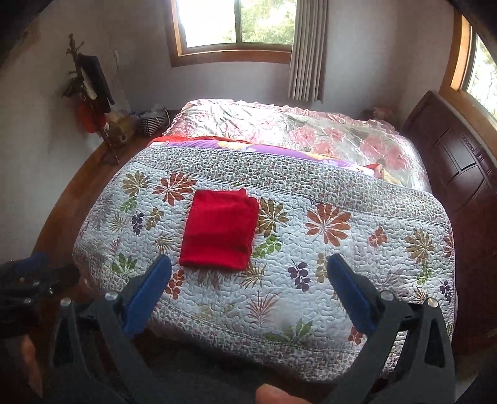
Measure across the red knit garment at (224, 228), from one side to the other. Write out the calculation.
True size ≈ 22.7 cm
Edges: (186, 222), (254, 234)
Size in the image = √((254 − 186)² + (234 − 222)²) = 69 px
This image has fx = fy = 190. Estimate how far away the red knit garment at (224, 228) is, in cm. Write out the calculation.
Depth = focal length × true size ÷ size in the image = 190 × 22.7 ÷ 69 = 62.5 cm
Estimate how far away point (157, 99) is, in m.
2.165
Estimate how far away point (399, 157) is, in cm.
92.5
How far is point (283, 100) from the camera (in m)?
1.867
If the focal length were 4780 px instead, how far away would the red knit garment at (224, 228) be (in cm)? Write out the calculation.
Depth = focal length × true size ÷ size in the image = 4780 × 22.7 ÷ 69 = 1572.6 cm
